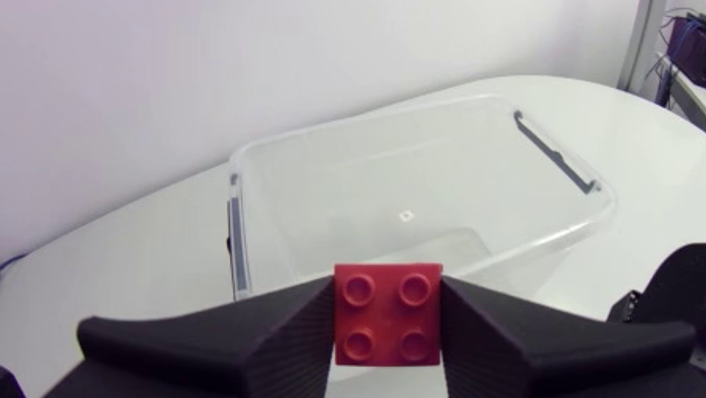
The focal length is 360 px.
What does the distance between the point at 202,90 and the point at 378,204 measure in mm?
347

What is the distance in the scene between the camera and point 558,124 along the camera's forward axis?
1.958 feet

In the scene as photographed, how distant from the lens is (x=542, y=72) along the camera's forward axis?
851 millimetres

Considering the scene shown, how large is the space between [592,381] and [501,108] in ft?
1.120

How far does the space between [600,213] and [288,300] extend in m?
0.231

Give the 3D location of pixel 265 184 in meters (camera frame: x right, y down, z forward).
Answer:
(-0.081, -0.013, 0.322)

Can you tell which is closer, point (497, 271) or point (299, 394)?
point (299, 394)

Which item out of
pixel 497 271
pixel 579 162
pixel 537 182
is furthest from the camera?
pixel 537 182

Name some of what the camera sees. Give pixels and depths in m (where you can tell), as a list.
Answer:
- clear container (446, 170)
- red brick (387, 303): 0.097 m

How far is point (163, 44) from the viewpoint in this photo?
43.4 centimetres

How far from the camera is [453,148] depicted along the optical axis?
35.5cm

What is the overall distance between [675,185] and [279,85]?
2.420 ft

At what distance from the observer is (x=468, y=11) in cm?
63.5

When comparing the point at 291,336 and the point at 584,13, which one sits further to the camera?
the point at 584,13

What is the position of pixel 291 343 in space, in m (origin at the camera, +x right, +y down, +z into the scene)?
(-0.012, 0.028, 0.063)

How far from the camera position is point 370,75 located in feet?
2.091

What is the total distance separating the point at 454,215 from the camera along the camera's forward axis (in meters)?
0.457

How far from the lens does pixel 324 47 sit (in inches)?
22.15
